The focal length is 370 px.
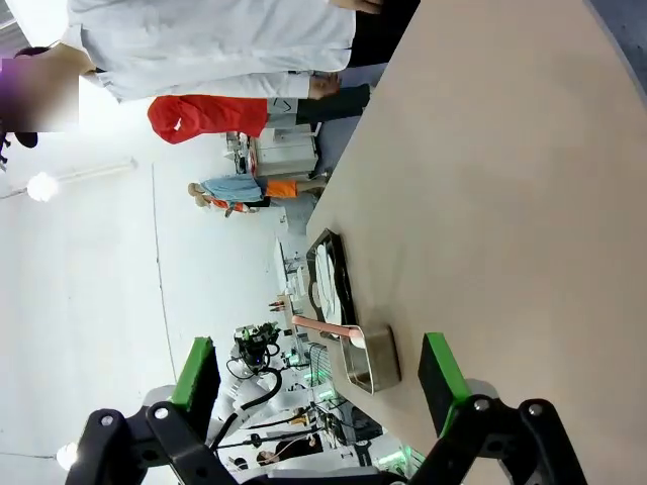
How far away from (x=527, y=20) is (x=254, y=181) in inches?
167.33

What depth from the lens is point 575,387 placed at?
0.747 ft

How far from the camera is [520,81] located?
24.7 cm

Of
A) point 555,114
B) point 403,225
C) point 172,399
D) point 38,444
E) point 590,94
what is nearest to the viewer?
point 172,399

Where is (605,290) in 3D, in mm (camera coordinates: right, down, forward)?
(194, 29, 200)

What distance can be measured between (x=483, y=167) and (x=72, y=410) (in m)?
5.136

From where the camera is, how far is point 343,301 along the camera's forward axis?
86.4 cm

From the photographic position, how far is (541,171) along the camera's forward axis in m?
0.249

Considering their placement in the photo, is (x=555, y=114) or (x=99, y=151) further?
(x=99, y=151)

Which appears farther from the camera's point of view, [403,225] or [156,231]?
[156,231]

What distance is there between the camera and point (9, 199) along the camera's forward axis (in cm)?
378.4

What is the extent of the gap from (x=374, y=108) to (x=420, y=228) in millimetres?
217

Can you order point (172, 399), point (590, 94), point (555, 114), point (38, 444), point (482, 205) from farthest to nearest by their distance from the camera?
point (38, 444) > point (482, 205) > point (555, 114) > point (590, 94) > point (172, 399)

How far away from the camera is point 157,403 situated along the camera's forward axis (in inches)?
3.61

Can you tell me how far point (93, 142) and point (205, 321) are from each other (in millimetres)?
2623

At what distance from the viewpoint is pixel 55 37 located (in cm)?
196.6

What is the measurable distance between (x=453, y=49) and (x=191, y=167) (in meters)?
4.799

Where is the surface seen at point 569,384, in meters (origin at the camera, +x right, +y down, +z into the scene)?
(0.197, 0.109, 0.235)

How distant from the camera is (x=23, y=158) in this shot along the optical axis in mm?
3381

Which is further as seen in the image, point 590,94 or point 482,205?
point 482,205

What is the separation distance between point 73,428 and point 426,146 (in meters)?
5.160

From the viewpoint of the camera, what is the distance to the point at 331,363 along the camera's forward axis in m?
1.198

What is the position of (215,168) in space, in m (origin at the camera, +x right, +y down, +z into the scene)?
(-1.473, -1.095, 4.724)
